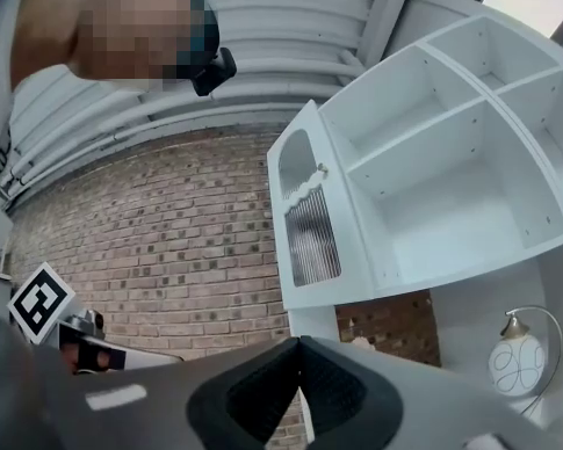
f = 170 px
Prompt: how far is pixel (420, 176) from pixel (325, 122) in real life
1. 86 millimetres 2. 354 millimetres 3. 174 millimetres 4. 719 millimetres
Response: 2.

Prompt: Camera-to-pixel (420, 176) range?
1. 236 millimetres 2. 446 millimetres
Response: 2.

Prompt: Can you tell how far pixel (254, 115) is from the camera?
1. 126 millimetres 2. 582 millimetres 3. 1250 millimetres 4. 271 millimetres
Response: 3.

Prompt: In the actual world, pixel (254, 115) is how far from pixel (268, 262)?
1. 2278 millimetres 2. 4673 millimetres 3. 541 millimetres 4. 1110 millimetres
Response: 4.

Prompt: Compute the norm of the vector from pixel (221, 249) to pixel (351, 155).
1. 696 millimetres 2. 346 millimetres 3. 172 millimetres 4. 85 millimetres
Response: 1.

